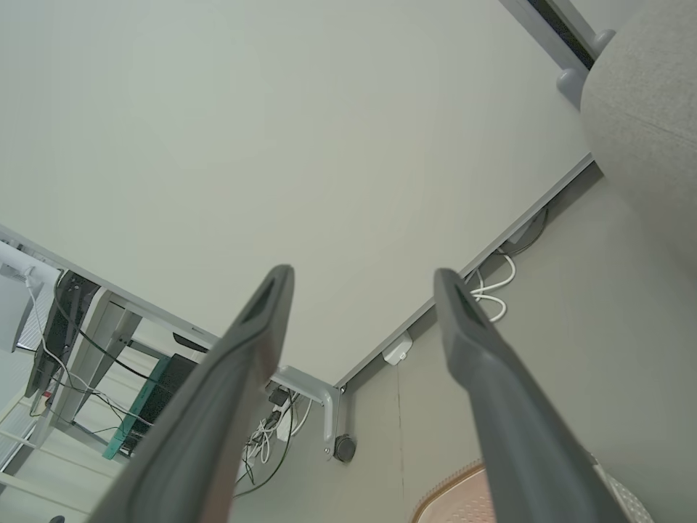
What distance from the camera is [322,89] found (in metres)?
0.63

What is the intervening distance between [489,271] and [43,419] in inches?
66.54

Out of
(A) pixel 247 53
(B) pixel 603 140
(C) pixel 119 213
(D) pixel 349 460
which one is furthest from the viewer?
(D) pixel 349 460

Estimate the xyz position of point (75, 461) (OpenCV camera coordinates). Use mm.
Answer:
(-1769, 1298, 2310)

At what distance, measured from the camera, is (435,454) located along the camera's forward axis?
2.325ft

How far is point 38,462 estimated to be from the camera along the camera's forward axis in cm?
223.1

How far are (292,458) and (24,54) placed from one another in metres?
1.26

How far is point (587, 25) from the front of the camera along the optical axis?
1.818ft

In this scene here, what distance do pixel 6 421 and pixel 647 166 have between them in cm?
323.8

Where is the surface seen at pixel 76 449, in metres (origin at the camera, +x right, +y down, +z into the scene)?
(-1.805, 1.246, 2.369)

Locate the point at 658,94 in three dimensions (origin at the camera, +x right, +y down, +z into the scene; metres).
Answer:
(0.245, -0.133, 0.258)

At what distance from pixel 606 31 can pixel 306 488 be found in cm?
128.9

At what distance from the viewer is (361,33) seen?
22.76 inches

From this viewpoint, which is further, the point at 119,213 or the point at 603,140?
the point at 119,213

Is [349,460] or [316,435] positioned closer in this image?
[349,460]

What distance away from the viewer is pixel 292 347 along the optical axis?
0.98 m

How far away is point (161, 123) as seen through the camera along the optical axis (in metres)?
0.67

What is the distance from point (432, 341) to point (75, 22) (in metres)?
0.96

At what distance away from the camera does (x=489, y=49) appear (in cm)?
58.2

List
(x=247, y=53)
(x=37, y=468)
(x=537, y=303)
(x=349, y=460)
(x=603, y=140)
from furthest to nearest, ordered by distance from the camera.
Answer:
(x=37, y=468) > (x=349, y=460) > (x=537, y=303) > (x=247, y=53) > (x=603, y=140)

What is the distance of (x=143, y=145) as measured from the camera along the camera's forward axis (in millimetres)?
695

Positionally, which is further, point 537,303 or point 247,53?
point 537,303

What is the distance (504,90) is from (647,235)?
0.35 metres
